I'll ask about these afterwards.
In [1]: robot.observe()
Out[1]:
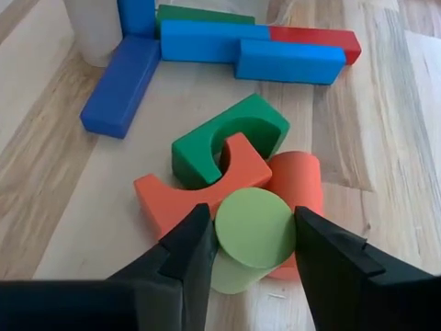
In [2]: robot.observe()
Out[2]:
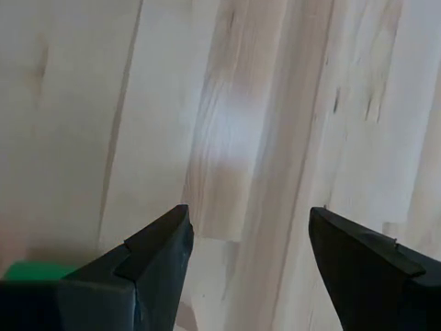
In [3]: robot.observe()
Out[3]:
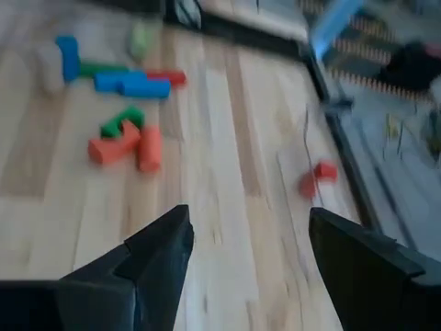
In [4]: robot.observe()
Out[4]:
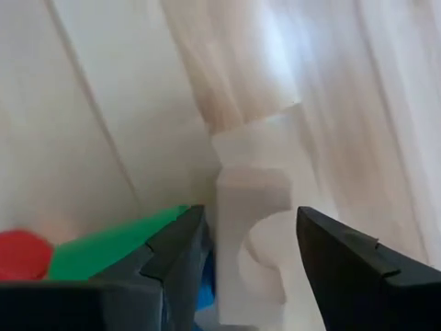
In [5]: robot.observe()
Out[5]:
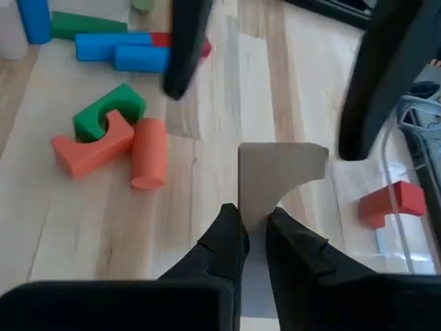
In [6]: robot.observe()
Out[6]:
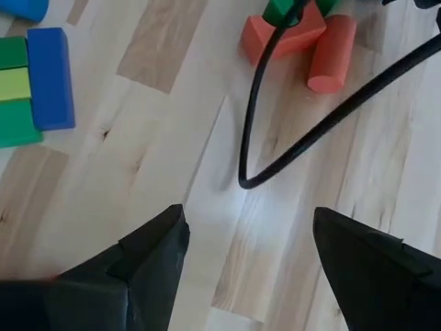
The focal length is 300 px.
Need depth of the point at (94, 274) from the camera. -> 5.9 centimeters
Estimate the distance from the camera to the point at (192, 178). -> 23.8 centimeters
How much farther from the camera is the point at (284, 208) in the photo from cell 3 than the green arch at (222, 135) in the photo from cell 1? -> 30.9 centimeters
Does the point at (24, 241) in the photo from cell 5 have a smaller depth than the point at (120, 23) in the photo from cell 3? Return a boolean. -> true
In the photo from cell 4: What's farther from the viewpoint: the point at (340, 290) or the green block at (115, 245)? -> the green block at (115, 245)
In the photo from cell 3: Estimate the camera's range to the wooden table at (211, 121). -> 51.1 centimeters
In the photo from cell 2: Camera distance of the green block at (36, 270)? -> 15.4 centimeters
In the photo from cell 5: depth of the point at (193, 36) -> 8.6 centimeters
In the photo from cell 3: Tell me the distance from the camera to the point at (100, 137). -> 40.3 centimeters
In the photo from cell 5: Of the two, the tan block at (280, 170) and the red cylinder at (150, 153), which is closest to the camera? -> the tan block
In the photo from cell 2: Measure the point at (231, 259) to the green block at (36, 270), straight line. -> 11.1 centimeters
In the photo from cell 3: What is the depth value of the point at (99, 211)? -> 35.9 centimeters
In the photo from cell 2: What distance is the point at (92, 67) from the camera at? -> 17.0 centimeters
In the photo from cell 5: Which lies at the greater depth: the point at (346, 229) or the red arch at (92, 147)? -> the point at (346, 229)
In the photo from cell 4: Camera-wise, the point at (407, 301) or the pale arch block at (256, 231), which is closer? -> the point at (407, 301)
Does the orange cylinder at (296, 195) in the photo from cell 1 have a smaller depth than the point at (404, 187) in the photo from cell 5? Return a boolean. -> true
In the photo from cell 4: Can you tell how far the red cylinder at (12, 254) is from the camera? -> 13.4 centimeters
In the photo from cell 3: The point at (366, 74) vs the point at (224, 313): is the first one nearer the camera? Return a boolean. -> false
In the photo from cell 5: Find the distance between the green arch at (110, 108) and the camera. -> 27.4 centimeters
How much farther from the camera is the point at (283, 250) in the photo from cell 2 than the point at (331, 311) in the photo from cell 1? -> 13.1 centimeters
